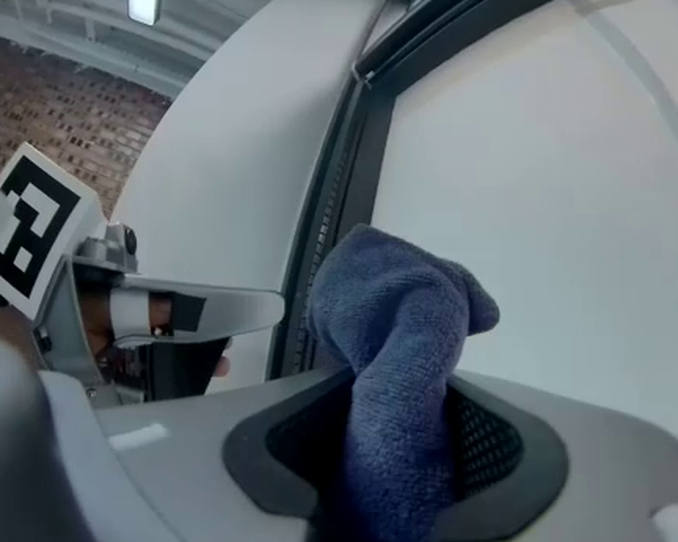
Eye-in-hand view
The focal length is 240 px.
- the spot at pixel (609,252) distance from lens: 9.5 cm
- camera distance the spot at pixel (223,143) minus the spot at pixel (451,95): 8.6 cm
- the spot at pixel (383,63) range from camera: 37.1 cm
- the spot at pixel (333,184)/the spot at pixel (534,77) farther from lens: the spot at pixel (333,184)
- the spot at pixel (277,366) camera depth: 32.8 cm
- the spot at pixel (333,184) to the spot at pixel (451,95) dist: 23.1 cm
